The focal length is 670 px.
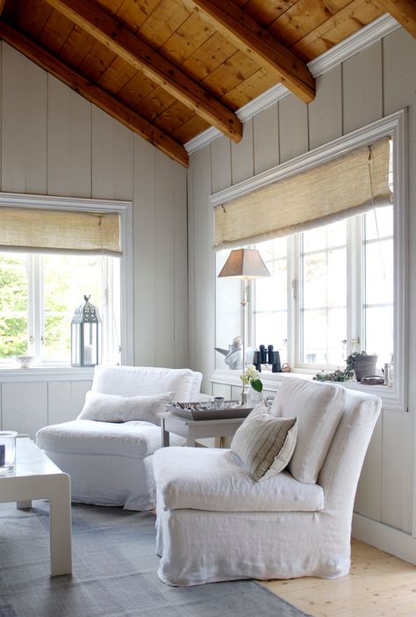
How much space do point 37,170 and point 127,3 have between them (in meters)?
1.54

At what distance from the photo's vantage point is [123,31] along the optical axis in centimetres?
439

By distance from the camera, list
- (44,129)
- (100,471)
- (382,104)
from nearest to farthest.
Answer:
(382,104)
(100,471)
(44,129)

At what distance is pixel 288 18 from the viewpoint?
3625 mm

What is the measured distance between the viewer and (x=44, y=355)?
5328mm

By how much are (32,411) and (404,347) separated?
3.06 m

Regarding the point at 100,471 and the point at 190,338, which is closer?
the point at 100,471

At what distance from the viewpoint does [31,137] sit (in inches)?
203

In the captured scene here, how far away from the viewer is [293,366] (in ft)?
14.6

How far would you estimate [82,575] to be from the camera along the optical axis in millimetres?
2982

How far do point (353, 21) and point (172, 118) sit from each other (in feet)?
6.92

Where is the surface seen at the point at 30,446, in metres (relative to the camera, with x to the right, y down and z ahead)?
(-1.02, 0.79, 3.83)

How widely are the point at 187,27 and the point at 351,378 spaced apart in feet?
7.76

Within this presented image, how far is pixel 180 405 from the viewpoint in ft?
13.0

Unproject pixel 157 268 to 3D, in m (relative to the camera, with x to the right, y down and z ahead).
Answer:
(-0.42, -0.33, 5.57)

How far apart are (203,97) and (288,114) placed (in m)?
0.77

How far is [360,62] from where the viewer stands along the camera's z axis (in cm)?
354

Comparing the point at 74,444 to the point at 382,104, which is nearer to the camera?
the point at 382,104

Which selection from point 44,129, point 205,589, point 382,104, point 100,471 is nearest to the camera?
point 205,589

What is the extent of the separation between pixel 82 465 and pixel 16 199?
6.99 ft

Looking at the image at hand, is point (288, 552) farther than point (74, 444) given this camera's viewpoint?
No

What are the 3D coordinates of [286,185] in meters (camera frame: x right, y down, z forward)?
(0.50, -0.78, 4.21)

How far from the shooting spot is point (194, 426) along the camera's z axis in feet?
12.1
